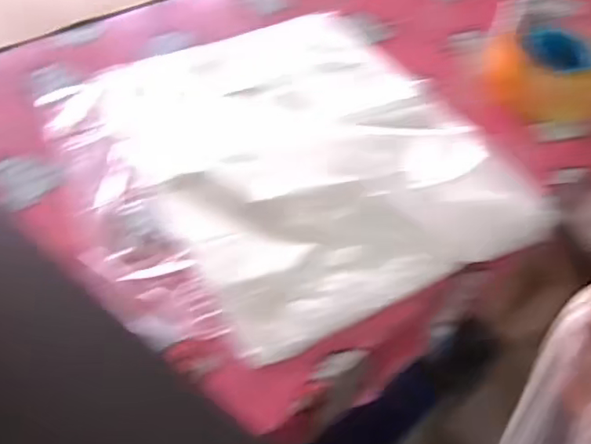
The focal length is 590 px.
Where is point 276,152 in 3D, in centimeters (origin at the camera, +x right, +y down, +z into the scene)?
(-1.9, -6.9, 59.0)

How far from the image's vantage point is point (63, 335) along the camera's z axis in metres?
0.566

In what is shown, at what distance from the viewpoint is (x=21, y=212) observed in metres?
0.530

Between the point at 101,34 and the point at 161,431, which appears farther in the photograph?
the point at 101,34

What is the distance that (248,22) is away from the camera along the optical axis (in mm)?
773

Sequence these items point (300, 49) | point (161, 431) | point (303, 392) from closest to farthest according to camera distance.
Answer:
point (303, 392), point (161, 431), point (300, 49)

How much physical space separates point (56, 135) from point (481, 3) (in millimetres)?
575

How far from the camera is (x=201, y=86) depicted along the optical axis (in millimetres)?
684

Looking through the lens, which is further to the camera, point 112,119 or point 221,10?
point 221,10

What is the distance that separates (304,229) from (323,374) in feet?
0.463

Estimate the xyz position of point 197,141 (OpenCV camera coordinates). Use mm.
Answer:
(-103, -84, 619)

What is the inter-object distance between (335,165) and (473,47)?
0.293 meters

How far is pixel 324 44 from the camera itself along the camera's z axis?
74.2 cm

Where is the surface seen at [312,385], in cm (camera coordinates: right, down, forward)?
(1.2, 12.0, 44.2)

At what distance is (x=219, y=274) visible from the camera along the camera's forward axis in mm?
512

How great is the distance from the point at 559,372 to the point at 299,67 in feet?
1.739

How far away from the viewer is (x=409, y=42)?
74.9cm

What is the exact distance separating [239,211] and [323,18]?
13.99 inches

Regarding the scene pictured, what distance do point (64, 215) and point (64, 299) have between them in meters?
0.083

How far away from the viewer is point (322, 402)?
0.445 meters

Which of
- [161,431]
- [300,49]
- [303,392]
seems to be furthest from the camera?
[300,49]

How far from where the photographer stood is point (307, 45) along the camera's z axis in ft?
2.419

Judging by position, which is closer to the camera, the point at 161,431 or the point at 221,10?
the point at 161,431
